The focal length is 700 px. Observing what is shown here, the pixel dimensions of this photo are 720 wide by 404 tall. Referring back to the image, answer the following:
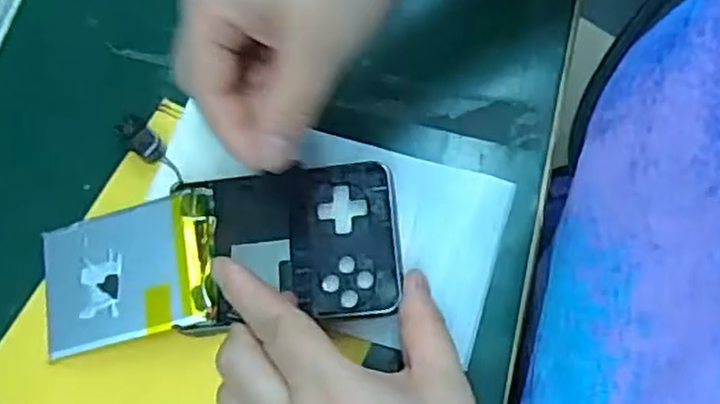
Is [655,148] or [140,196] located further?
[140,196]

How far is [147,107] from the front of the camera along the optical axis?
0.368 meters

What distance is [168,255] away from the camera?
0.318 metres

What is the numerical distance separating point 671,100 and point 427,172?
13.3cm

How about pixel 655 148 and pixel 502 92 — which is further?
pixel 502 92

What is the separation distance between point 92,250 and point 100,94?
0.092m

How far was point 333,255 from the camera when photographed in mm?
330

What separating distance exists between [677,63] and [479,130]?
0.131 metres

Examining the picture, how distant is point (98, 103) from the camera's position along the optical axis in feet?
1.219

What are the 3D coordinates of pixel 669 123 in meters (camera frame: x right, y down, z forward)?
(0.101, -0.026, 0.229)

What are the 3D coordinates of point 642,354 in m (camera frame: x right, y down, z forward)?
(0.085, 0.046, 0.212)

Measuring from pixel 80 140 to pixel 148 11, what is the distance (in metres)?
0.081

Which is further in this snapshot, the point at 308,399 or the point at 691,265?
the point at 308,399

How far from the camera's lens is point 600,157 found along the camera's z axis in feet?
0.831

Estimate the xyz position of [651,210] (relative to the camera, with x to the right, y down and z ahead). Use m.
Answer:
(0.093, 0.003, 0.226)

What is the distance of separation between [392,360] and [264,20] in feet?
0.522

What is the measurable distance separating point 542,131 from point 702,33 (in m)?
0.126

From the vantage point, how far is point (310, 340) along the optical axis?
26.5cm

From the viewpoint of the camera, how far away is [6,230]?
1.149ft

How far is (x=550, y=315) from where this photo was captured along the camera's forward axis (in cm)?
26.1

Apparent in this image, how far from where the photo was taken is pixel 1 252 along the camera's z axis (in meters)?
0.347

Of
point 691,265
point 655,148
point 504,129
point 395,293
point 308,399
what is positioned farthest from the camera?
point 504,129

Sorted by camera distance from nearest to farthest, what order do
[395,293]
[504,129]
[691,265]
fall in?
[691,265]
[395,293]
[504,129]
